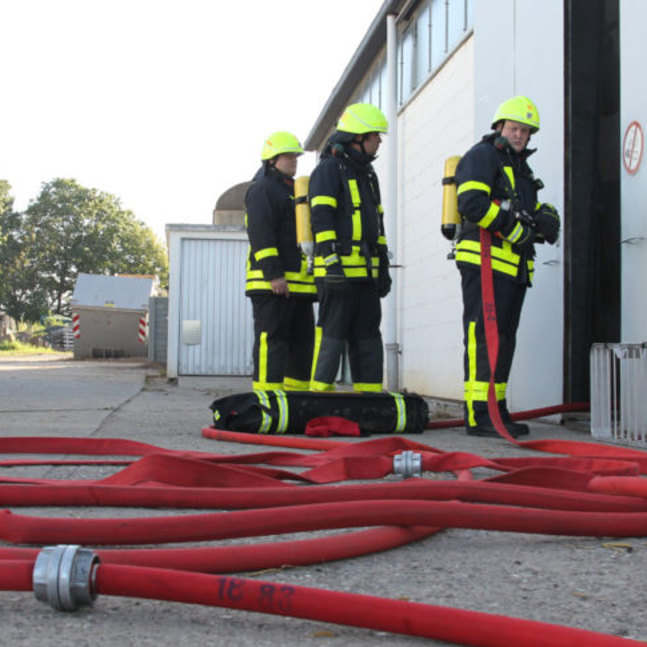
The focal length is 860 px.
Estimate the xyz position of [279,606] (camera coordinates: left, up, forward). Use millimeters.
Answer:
(70, -449, 1363)

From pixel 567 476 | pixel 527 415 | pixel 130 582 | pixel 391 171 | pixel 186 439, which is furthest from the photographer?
pixel 391 171

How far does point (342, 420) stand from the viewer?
462cm

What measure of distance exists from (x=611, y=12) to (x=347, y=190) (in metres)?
2.35

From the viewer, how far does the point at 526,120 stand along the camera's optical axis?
498cm

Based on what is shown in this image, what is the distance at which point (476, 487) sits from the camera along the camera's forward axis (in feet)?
7.36

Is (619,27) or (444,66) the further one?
(444,66)

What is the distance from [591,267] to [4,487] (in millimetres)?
4326

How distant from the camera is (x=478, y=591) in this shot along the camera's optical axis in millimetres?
1690

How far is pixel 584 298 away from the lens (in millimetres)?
5604

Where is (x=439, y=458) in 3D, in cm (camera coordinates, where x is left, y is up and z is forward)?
(-41, -48, 304)

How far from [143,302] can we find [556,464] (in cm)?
2357

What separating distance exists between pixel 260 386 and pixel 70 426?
48.2 inches

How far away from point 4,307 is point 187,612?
6157 cm

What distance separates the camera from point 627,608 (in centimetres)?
158

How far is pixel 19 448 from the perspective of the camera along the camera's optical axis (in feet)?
11.7

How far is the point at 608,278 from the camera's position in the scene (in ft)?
20.3

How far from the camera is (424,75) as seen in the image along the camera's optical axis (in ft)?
32.2

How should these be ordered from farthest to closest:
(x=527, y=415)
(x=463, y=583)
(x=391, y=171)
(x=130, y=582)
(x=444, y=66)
1. (x=391, y=171)
2. (x=444, y=66)
3. (x=527, y=415)
4. (x=463, y=583)
5. (x=130, y=582)

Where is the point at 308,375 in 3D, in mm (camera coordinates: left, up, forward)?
(103, -367, 6082)

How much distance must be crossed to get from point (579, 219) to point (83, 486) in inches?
165

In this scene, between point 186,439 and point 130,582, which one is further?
point 186,439

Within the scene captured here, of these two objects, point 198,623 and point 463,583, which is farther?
point 463,583
